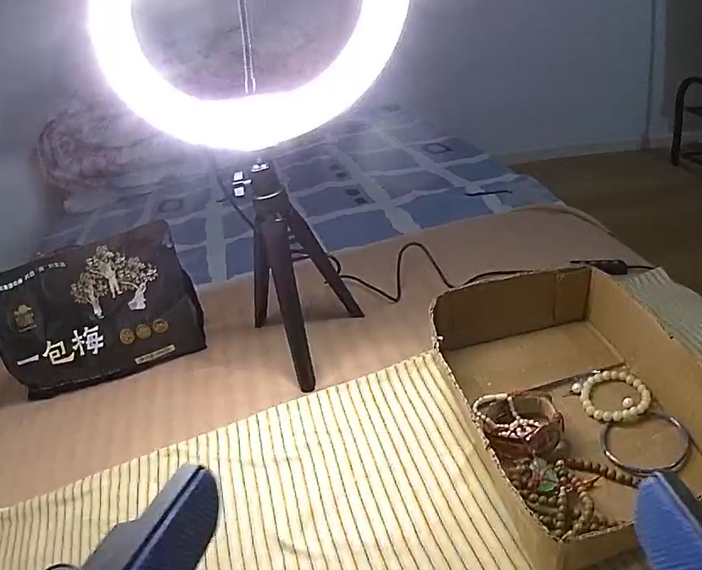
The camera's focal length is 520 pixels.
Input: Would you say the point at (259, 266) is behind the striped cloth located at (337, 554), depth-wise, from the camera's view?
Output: Yes
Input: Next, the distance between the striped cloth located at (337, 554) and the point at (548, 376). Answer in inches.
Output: About 9.1 in
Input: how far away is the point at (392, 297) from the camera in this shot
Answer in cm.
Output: About 58.6 cm
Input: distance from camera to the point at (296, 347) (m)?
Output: About 0.479 m
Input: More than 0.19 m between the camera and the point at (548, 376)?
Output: Yes
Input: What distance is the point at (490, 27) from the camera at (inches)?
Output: About 64.8 in
